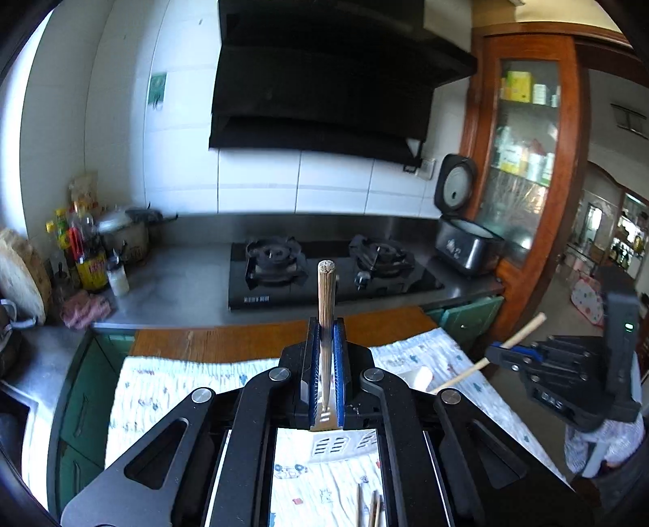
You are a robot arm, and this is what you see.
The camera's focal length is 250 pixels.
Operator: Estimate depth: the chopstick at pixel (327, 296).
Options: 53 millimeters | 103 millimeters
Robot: 103 millimeters
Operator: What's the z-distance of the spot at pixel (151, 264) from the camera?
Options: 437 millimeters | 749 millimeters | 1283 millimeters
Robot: 749 millimeters
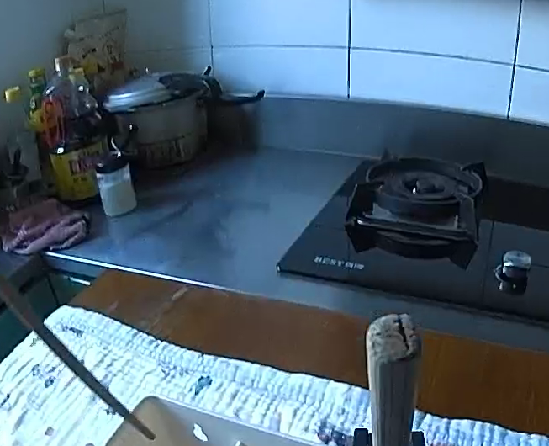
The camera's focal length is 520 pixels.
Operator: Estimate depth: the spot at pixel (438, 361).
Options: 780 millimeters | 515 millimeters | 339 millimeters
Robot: 515 millimeters
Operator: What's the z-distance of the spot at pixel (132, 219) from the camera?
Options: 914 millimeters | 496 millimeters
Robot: 914 millimeters
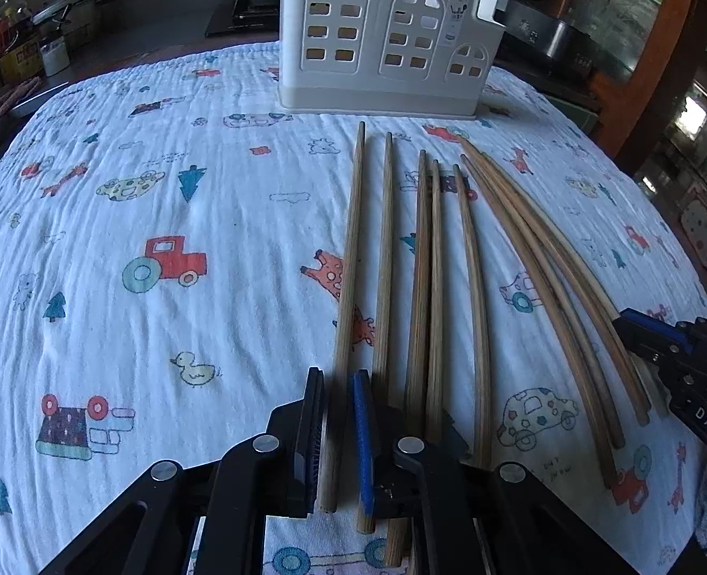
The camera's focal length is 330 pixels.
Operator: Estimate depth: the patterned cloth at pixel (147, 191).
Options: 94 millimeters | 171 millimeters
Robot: 171 millimeters
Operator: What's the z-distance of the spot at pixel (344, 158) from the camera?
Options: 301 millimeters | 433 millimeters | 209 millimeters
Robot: 209 millimeters
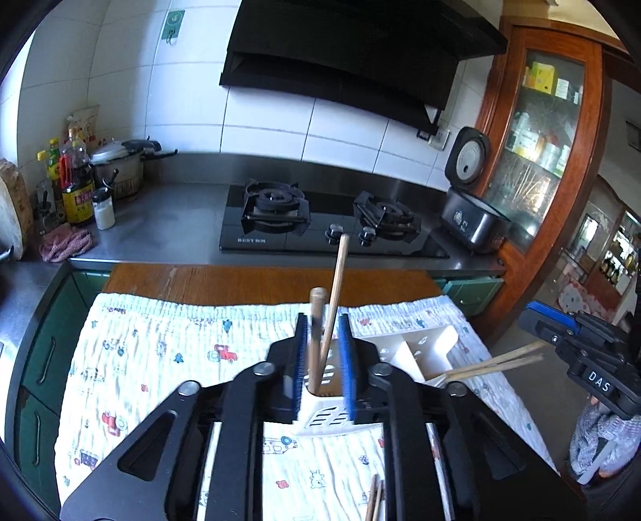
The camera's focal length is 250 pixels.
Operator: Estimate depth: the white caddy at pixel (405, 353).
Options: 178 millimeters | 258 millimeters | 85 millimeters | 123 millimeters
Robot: 258 millimeters
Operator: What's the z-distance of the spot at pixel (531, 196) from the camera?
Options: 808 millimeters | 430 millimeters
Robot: 808 millimeters
